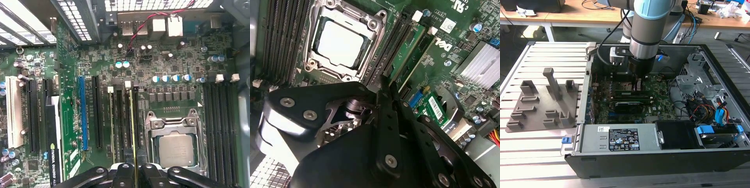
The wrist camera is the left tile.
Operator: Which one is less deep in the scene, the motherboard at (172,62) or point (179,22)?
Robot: Point (179,22)
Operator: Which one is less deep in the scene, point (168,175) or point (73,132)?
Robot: Point (168,175)
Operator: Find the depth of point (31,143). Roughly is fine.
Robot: 7 inches
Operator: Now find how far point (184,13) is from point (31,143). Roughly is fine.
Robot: 9 inches
